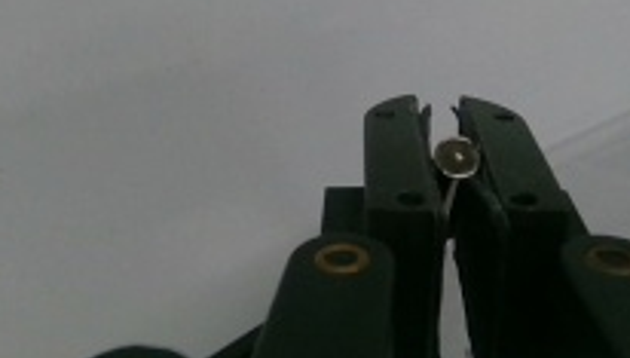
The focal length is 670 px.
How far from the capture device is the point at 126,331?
0.140 meters

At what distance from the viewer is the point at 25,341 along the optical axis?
13.8cm

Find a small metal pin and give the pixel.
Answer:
(457,157)

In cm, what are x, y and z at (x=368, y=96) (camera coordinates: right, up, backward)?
(1.3, 2.0, -15.6)

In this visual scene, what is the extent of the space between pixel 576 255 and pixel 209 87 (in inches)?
3.96

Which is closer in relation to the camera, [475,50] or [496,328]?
[496,328]

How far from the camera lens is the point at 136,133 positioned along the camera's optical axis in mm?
149

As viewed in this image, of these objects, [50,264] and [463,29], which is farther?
[463,29]

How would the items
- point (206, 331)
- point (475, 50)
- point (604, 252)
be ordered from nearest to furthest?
1. point (604, 252)
2. point (206, 331)
3. point (475, 50)

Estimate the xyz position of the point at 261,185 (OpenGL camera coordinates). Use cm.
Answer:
(-1.2, -0.1, -14.9)

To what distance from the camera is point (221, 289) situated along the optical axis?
0.470 ft

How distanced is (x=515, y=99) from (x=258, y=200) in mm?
67

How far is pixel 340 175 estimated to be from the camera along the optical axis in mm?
151

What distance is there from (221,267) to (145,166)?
0.090 ft

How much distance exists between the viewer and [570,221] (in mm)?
80

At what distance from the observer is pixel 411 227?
3.21 inches

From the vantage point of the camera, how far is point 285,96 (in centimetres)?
15.4
